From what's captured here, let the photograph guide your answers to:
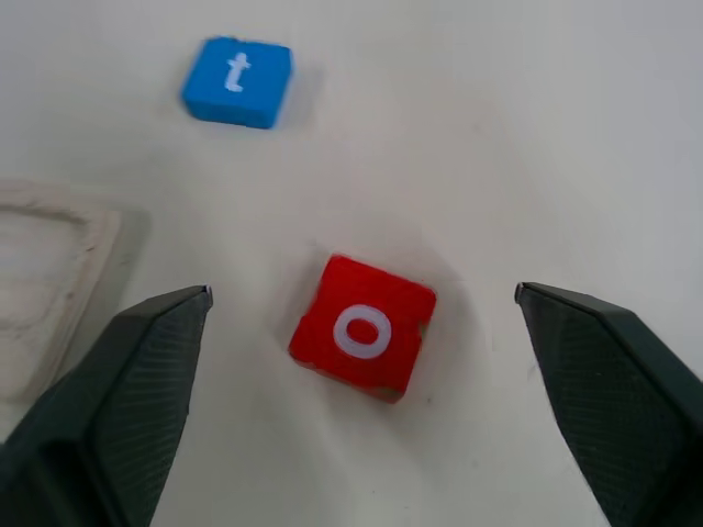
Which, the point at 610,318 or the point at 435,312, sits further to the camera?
the point at 435,312

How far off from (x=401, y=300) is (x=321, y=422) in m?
0.042

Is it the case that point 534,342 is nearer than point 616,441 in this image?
No

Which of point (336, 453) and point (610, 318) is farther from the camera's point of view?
point (336, 453)

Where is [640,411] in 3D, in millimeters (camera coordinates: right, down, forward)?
(43, 22, 62)

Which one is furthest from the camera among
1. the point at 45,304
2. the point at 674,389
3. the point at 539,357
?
the point at 45,304

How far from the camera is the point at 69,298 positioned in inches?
5.25

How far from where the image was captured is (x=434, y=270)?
0.141 m

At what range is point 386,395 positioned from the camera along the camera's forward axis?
0.391 ft

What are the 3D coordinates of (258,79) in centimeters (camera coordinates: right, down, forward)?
(-3.2, -6.9, 16.2)

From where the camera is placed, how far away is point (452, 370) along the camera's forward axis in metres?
0.128

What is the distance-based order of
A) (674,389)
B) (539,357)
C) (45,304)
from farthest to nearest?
(45,304) > (539,357) > (674,389)

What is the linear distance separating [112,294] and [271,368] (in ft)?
0.181

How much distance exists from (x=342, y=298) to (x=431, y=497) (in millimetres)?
59

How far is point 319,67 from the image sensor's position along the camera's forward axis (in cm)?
17.8

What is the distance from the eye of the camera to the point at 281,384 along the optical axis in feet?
0.418

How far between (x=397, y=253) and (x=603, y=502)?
0.292ft

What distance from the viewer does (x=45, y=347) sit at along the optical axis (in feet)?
0.417

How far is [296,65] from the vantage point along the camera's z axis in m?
0.179

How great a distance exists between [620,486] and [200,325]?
0.274 feet

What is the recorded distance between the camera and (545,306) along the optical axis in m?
0.092

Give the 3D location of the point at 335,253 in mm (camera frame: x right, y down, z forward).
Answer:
(-3, -3, 145)
